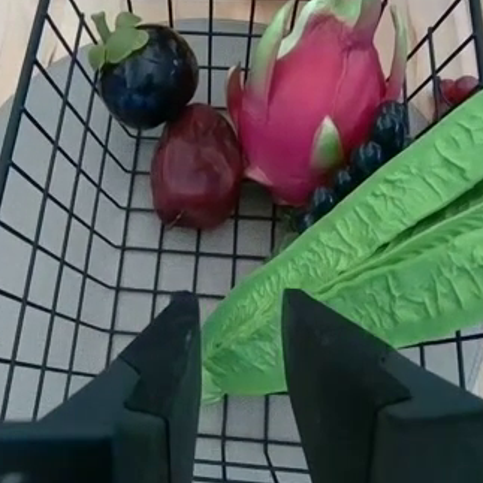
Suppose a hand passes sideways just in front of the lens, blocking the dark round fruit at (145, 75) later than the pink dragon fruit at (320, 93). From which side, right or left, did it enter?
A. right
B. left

A.

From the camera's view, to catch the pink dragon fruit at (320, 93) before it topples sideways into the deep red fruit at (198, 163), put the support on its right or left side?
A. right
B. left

B.

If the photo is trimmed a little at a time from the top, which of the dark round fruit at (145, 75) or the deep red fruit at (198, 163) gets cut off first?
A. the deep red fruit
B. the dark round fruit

B.

